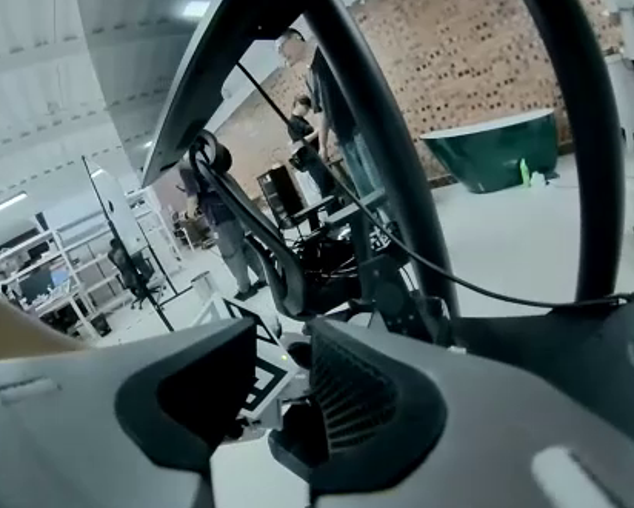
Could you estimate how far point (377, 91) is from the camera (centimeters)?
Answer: About 21 centimeters from the camera.
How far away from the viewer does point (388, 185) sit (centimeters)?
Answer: I'd estimate 26 centimeters.
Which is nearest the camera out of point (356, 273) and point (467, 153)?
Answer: That would be point (356, 273).
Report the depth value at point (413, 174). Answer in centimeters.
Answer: Looks like 24 centimeters.
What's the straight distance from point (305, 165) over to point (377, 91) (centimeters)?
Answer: Looks like 253 centimeters.
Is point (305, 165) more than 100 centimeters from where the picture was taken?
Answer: yes
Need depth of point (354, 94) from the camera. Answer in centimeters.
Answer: The depth is 21 centimeters.
